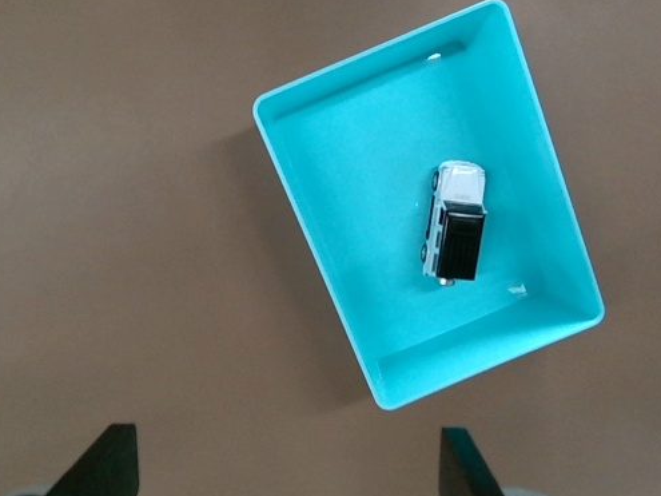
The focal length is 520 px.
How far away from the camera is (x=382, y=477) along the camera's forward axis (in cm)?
62.9

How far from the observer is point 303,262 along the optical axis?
0.581 m

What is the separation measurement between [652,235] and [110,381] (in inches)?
25.64

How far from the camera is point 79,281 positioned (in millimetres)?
569

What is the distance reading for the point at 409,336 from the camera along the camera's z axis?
23.78 inches

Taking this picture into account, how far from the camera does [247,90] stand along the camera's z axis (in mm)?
549

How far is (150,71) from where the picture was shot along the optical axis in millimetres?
539

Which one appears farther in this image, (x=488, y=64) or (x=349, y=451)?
(x=349, y=451)

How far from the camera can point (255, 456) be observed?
61.4cm

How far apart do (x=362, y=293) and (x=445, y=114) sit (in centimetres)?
21.9

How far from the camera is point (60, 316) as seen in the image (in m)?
0.573

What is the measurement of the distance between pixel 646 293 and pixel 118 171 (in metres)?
0.623

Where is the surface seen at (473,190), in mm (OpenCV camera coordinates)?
(151, -61, 549)

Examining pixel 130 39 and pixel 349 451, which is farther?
pixel 349 451

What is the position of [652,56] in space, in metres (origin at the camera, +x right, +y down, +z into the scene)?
(0.355, -0.211, 0.568)

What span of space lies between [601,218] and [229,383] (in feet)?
1.544

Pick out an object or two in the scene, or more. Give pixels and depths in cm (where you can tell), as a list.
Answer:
- white jeep toy (454, 238): 53.4 cm
- cyan bin (297, 194)

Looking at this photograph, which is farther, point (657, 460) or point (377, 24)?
point (657, 460)
